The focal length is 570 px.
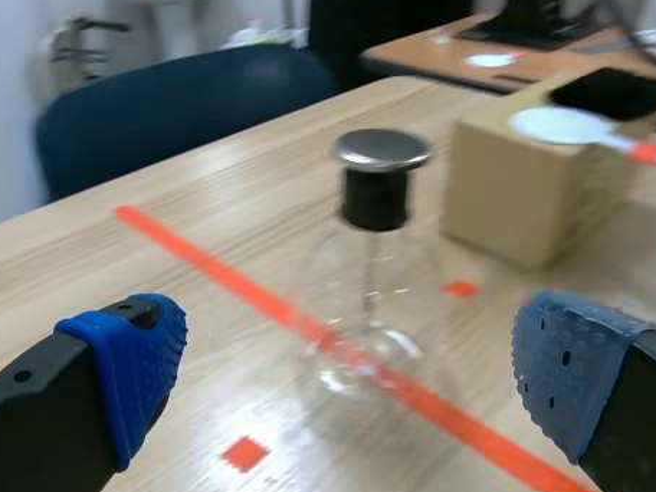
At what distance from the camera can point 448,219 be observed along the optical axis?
19.99 inches

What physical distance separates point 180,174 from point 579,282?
0.414m

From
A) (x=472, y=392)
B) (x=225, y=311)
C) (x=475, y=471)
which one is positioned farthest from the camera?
(x=225, y=311)

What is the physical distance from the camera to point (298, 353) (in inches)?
15.12

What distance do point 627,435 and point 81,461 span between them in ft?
0.296

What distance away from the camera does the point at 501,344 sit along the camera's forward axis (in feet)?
1.280

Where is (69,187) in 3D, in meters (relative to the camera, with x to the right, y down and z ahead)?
(-0.284, -0.064, 0.616)

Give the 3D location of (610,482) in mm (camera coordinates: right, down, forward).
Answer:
(48, 41, 95)

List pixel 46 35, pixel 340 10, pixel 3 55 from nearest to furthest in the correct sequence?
pixel 340 10 → pixel 3 55 → pixel 46 35

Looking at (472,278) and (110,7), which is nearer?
(472,278)

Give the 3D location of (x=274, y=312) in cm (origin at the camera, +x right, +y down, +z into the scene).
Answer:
(-4.1, 5.1, 42.1)

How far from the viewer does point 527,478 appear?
299 mm

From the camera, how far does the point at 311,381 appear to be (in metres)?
0.361

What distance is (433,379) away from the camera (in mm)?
363

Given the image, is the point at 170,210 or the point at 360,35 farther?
the point at 360,35

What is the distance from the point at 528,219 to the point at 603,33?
33.17 inches

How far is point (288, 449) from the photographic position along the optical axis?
31.7cm

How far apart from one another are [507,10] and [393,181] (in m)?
0.977

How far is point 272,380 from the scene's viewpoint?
14.28 inches

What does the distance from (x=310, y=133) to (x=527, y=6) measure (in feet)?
2.012

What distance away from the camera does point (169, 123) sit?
0.708m

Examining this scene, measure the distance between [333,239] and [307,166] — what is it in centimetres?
32.8
